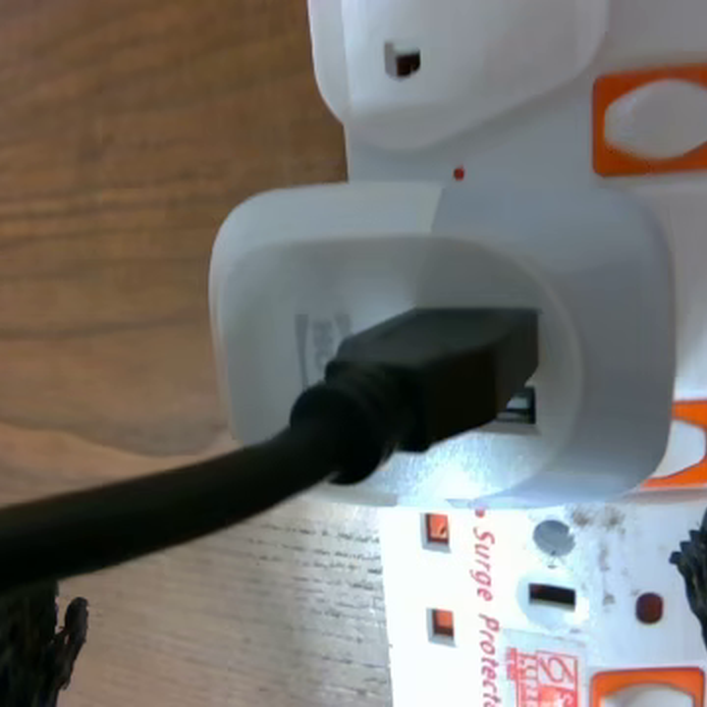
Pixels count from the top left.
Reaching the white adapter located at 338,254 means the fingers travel 1 mm left, 46 mm up and 17 mm forward.
